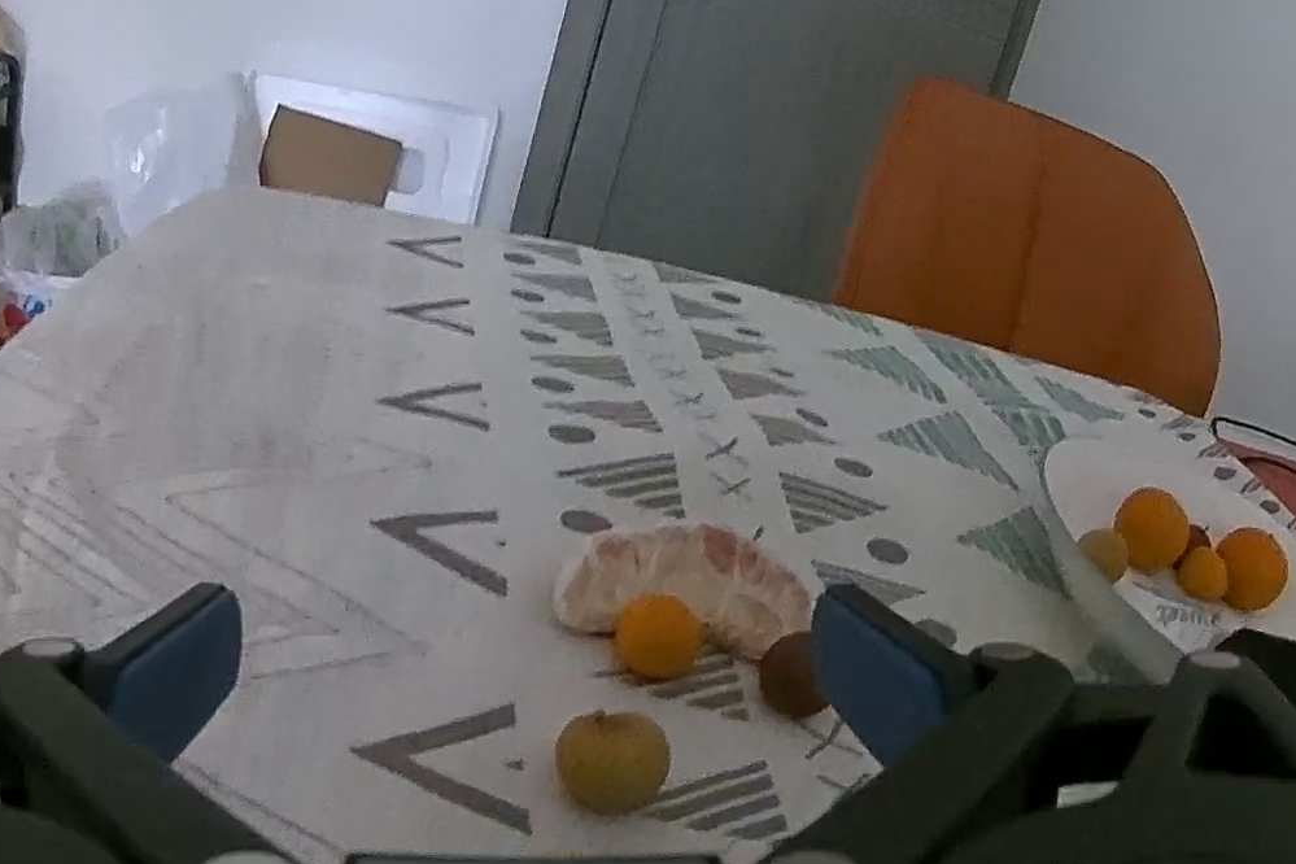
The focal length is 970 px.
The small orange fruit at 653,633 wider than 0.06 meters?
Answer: No.
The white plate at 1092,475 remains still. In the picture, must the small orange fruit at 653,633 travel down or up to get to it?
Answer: Up.
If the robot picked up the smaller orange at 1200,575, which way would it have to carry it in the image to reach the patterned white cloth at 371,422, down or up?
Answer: Up.
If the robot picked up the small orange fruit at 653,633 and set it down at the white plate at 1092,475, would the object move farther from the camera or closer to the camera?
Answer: Farther.
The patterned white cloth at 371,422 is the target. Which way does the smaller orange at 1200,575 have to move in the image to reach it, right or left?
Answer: Left.
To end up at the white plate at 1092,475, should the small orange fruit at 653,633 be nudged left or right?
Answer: Right.
